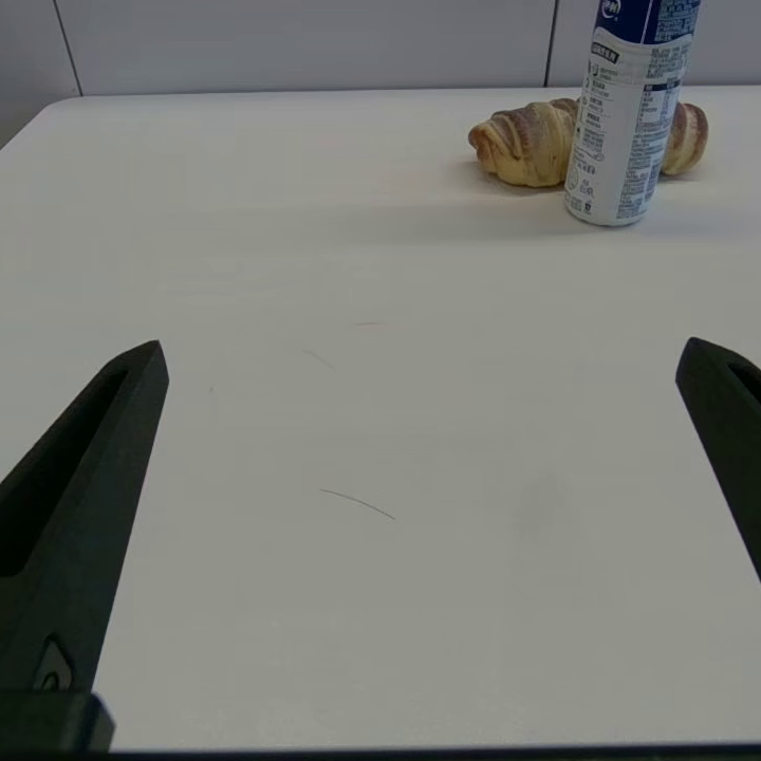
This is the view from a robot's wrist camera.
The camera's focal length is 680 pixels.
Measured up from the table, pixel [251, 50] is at 35 millimeters.
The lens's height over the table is 195 millimeters.
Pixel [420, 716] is 0 millimeters above the table.
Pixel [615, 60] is 91 millimeters above the table.
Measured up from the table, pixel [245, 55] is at 31 millimeters.
